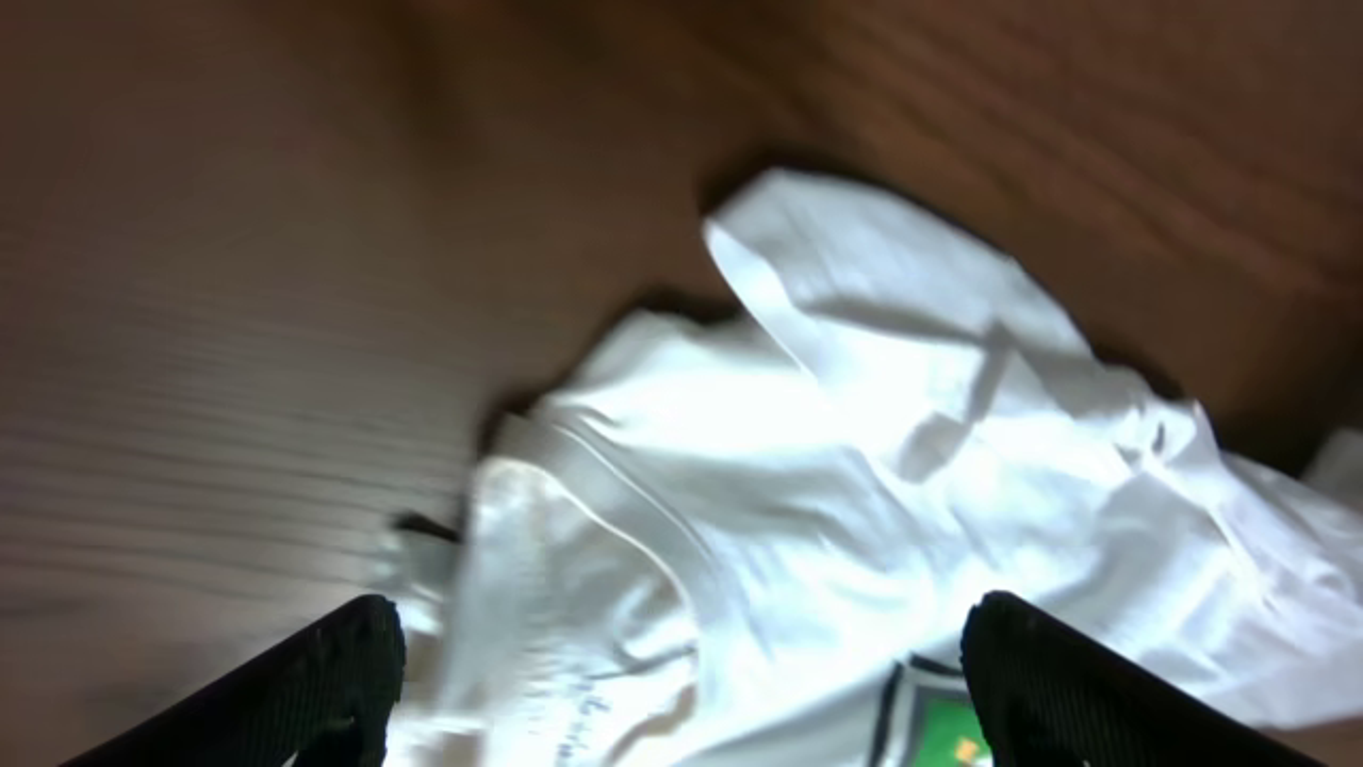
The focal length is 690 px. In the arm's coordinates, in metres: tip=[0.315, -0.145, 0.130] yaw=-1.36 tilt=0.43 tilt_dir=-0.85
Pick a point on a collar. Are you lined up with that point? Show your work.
Collar: at (608, 488)
Going straight down, the gripper lands at: (519, 386)
Gap right in the image ≈ 0.026 m
Gap up in the image ≈ -0.033 m
Image right, in the arm's axes = (cos(yaw), sin(yaw)) = (cos(-1.36), sin(-1.36)) = (0.209, -0.978)
Image up, in the arm's axes = (-sin(yaw), cos(yaw)) = (0.978, 0.209)
Move = gap right × image right + gap up × image up = 0.026 × (0.209, -0.978) + (-0.033) × (0.978, 0.209) = (-0.027, -0.032) m
Goal = tip + move = (0.315, -0.145) + (-0.027, -0.032) = (0.288, -0.177) m
Distance to move = √((-0.027)² + (-0.032)²) = 0.042 m
Lined up (within 0.02 m)? 0.042 ≥ 0.02, so no
